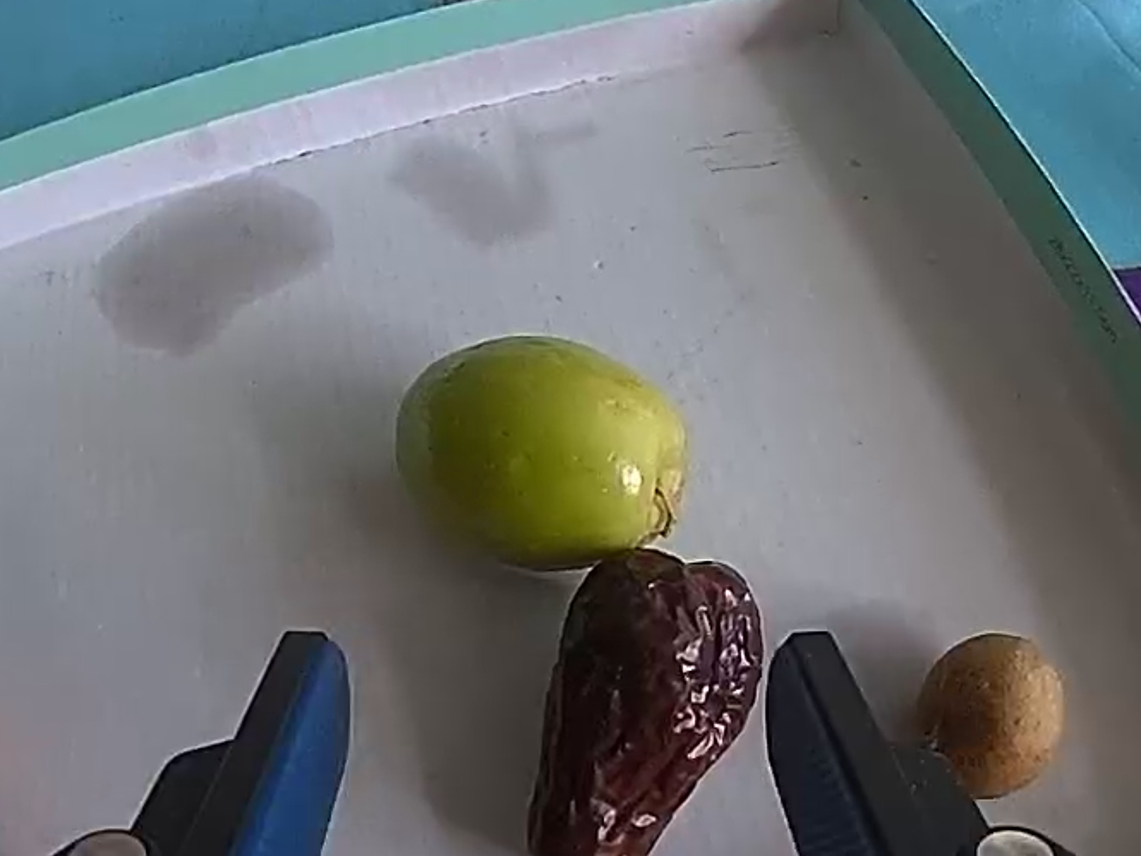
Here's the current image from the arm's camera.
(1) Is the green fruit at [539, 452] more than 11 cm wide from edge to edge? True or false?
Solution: False.
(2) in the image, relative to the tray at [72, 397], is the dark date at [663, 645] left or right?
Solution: Right.
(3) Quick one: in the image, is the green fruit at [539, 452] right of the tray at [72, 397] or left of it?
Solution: Right.
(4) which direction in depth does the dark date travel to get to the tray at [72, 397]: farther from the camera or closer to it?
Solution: Farther.
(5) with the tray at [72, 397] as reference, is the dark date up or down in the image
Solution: Down.
